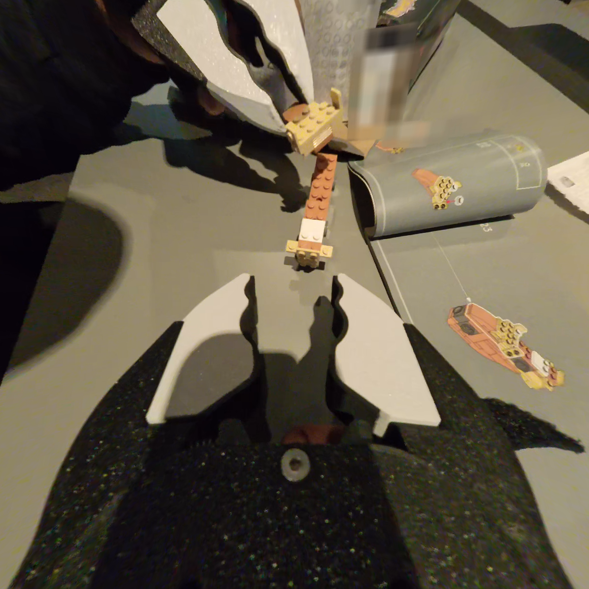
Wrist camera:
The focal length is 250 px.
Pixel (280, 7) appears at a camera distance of 145mm.
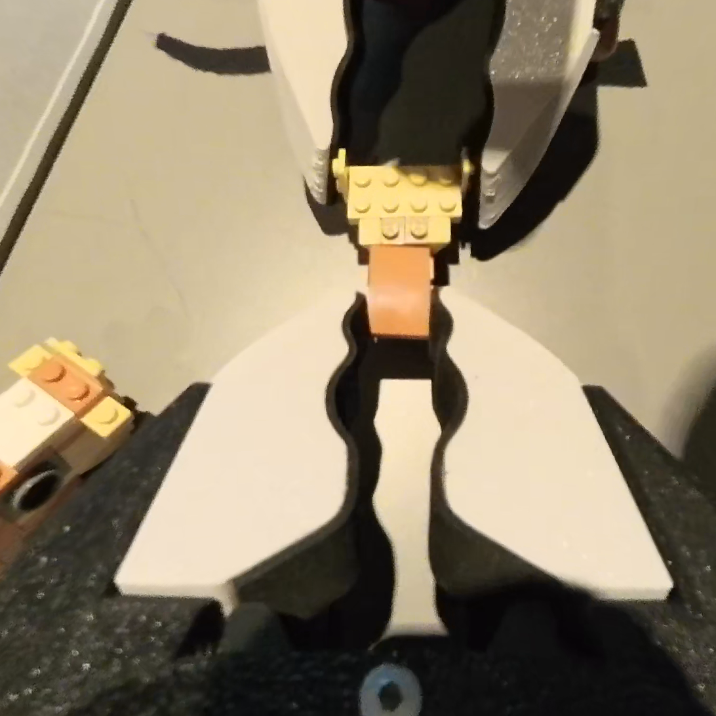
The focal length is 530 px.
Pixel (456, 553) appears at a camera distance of 70mm.
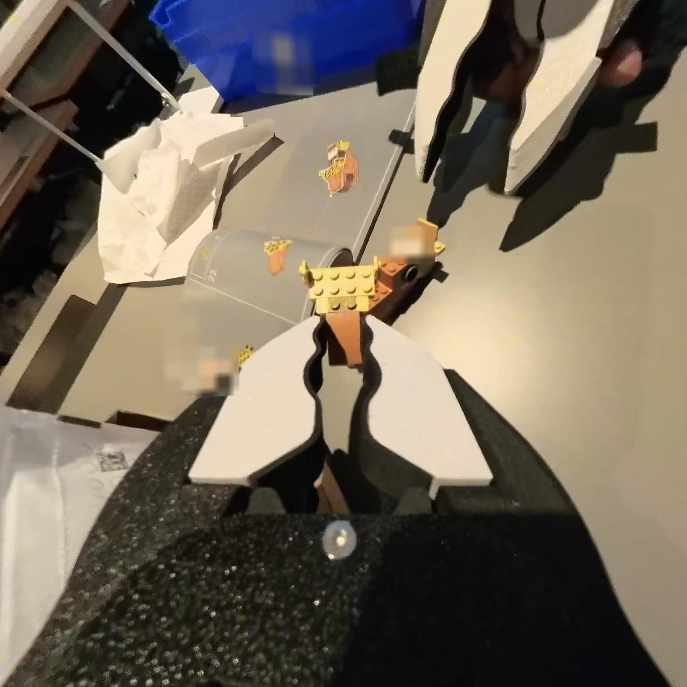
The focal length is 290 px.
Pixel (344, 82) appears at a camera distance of 317mm.
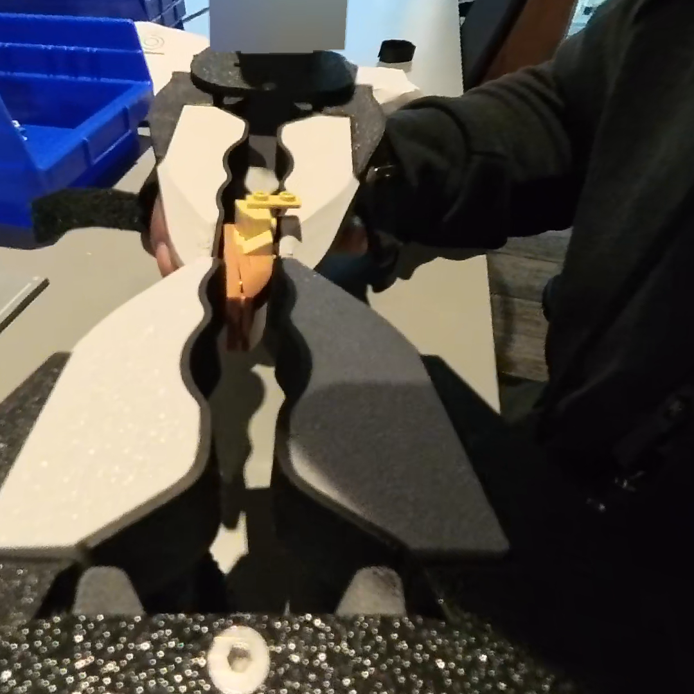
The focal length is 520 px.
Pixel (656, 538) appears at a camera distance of 205mm.
